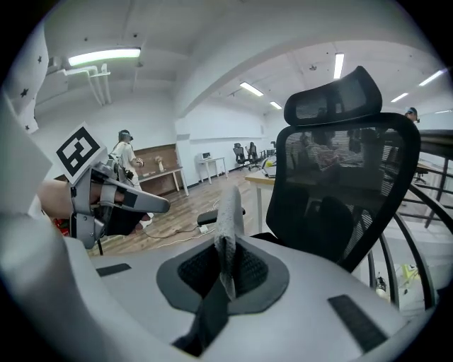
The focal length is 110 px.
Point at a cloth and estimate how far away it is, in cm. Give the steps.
Position in the image: (228, 227)
Endpoints: (213, 240), (236, 243)
Size in the image = sqrt((236 - 213)^2 + (243 - 240)^2) = 23 px
True size ≈ 1.9 cm
Distance = focal length * true size / size in the image = 110 * 1.9 / 23 = 9.1 cm
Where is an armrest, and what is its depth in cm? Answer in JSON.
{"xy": [211, 215], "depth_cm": 51.6}
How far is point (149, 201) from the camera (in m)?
0.133
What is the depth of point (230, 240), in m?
0.080
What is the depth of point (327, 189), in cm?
25.8
